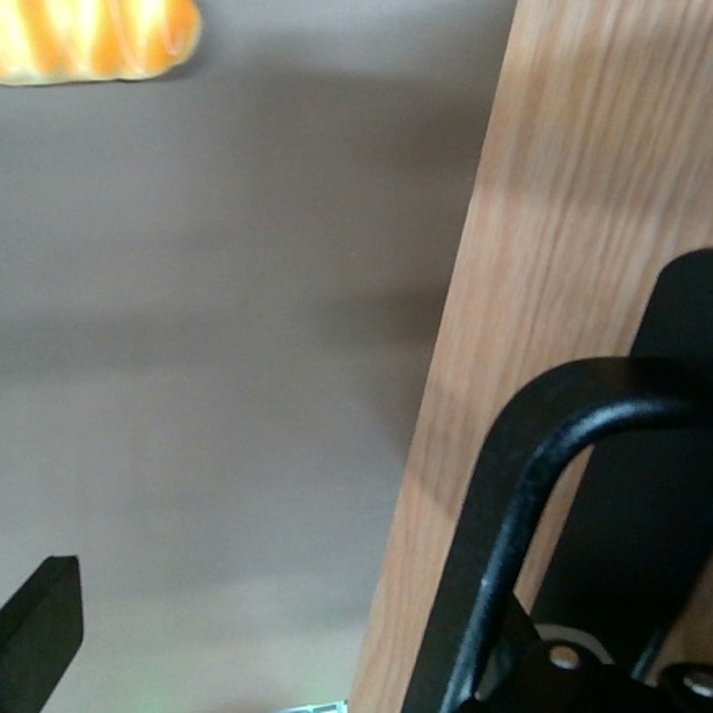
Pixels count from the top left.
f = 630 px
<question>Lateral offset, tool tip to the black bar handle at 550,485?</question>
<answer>Right 2.0 in.</answer>
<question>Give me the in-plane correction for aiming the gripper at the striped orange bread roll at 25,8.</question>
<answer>Left 4.0 in and up 6.4 in.</answer>
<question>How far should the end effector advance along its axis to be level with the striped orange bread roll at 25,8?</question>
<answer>Around 4.6 in.</answer>
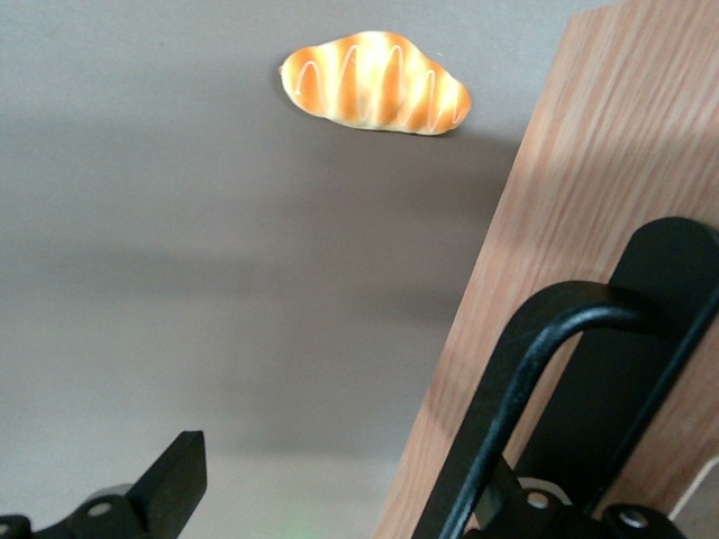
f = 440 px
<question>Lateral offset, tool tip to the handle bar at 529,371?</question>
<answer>Right 2.0 in.</answer>
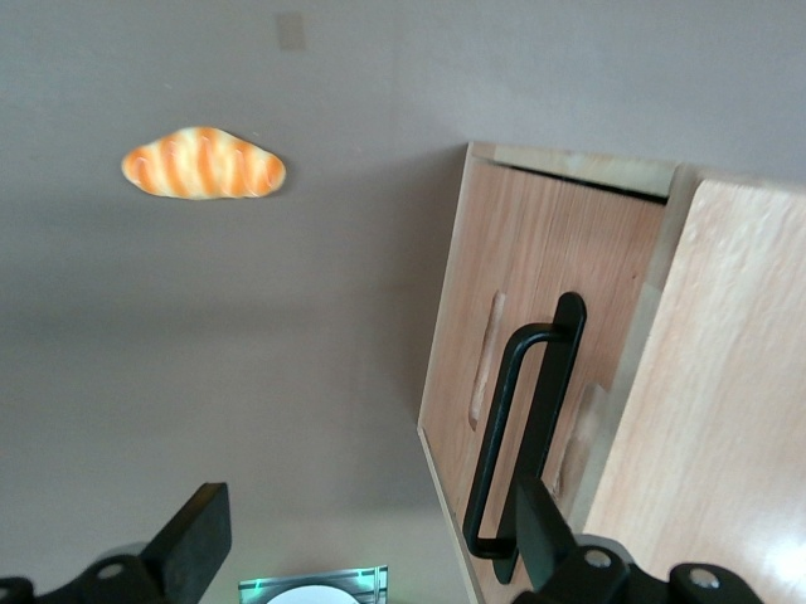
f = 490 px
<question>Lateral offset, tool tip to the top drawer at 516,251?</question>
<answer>Right 3.7 in.</answer>
